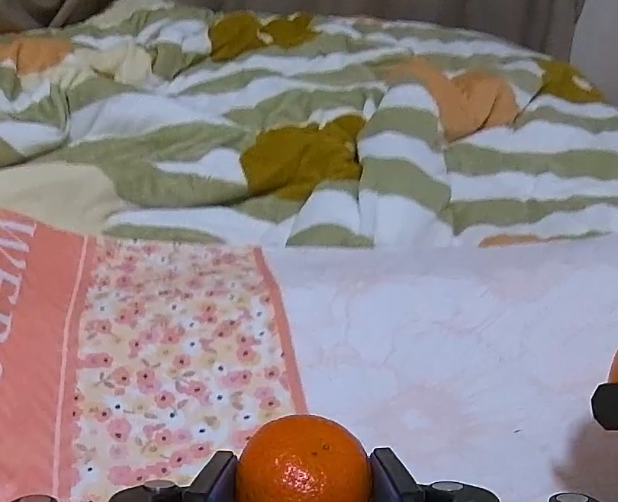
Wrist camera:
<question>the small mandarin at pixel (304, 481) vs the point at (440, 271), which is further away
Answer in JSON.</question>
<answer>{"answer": "point at (440, 271)"}</answer>
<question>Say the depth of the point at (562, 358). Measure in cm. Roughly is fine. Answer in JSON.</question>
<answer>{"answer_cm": 29}</answer>
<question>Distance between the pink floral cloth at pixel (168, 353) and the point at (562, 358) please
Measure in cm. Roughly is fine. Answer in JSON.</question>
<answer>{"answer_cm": 21}</answer>
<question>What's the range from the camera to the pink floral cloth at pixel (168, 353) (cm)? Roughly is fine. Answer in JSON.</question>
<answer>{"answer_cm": 27}</answer>
